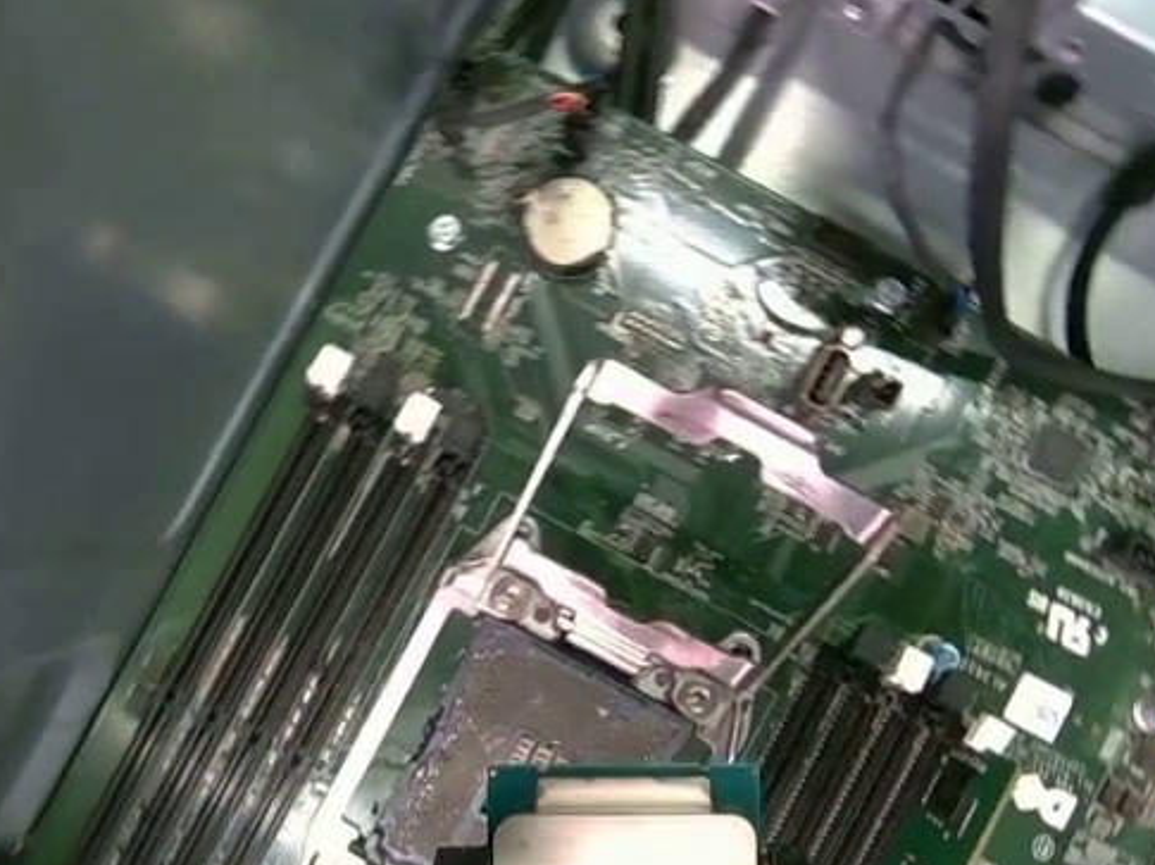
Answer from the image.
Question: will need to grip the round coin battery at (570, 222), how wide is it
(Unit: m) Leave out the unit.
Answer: 0.02

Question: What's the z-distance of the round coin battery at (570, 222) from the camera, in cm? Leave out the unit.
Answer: 21

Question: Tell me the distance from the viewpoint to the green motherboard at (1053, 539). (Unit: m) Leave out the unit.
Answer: 0.21

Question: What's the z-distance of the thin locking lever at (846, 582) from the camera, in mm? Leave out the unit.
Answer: 211

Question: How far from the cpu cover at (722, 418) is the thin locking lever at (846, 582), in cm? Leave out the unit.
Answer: 5

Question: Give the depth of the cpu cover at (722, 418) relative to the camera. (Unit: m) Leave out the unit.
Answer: 0.21

